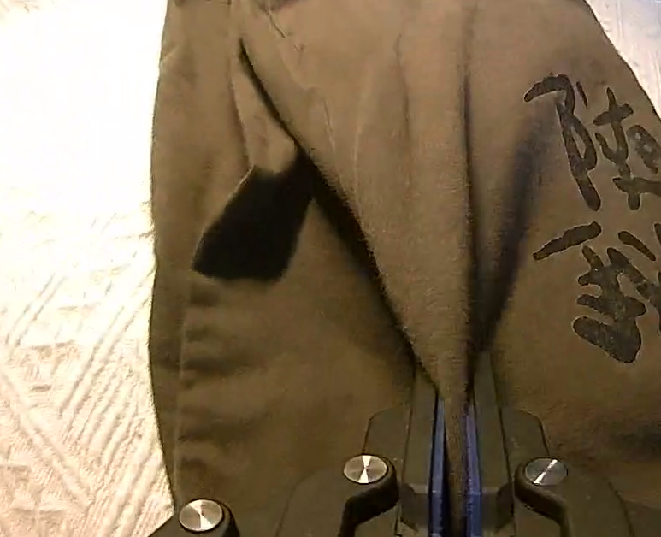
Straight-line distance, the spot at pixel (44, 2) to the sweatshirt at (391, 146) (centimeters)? 23.6 centimeters.
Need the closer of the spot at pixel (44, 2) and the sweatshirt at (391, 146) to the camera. The sweatshirt at (391, 146).
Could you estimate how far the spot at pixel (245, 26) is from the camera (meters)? 0.221 meters.
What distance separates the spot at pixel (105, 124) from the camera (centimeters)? 20.8 centimeters.
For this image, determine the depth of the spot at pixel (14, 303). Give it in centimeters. 16.2 centimeters.
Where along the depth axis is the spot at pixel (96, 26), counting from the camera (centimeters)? 23.9 centimeters.
